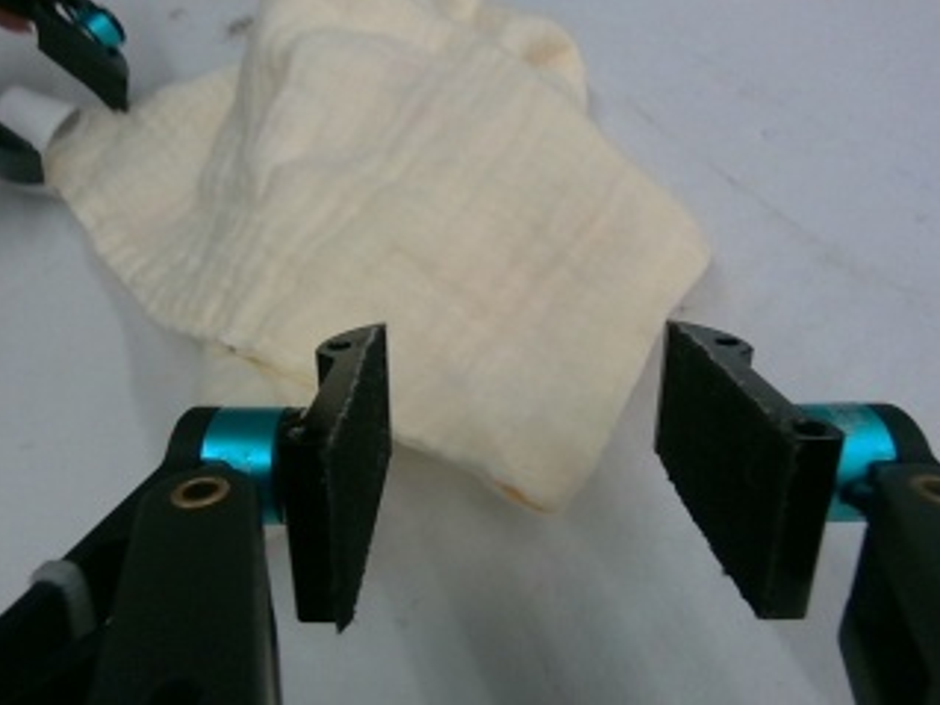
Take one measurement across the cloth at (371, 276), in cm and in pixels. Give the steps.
Real span ≈ 13.1 cm
Edges: (211, 388), (591, 123)
Span in pixels = √((591 − 211)² + (388 − 123)²) = 463 px
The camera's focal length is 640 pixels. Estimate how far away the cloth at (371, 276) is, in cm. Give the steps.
Depth = focal length × real span ÷ span in pixels = 640 × 13.1 ÷ 463 = 18.1 cm
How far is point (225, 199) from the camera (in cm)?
21.6
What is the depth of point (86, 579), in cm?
6.4
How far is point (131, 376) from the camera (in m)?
0.19
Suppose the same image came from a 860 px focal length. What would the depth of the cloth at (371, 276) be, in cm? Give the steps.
Depth = focal length × real span ÷ span in pixels = 860 × 13.1 ÷ 463 = 24.3 cm
